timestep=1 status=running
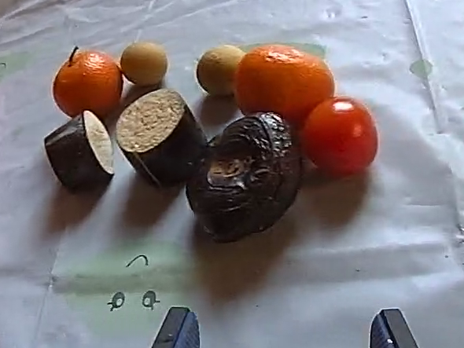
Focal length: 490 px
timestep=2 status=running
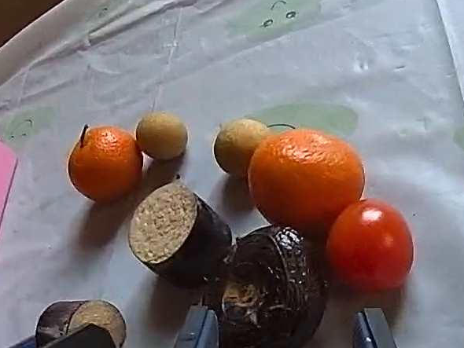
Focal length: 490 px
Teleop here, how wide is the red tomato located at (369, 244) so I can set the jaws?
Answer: 28 millimeters.
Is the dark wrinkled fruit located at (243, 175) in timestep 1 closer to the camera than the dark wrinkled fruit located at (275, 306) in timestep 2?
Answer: Nope.
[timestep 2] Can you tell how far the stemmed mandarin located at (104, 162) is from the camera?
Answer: 220 millimeters.
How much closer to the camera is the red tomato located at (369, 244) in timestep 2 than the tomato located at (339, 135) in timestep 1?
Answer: 25 millimeters.
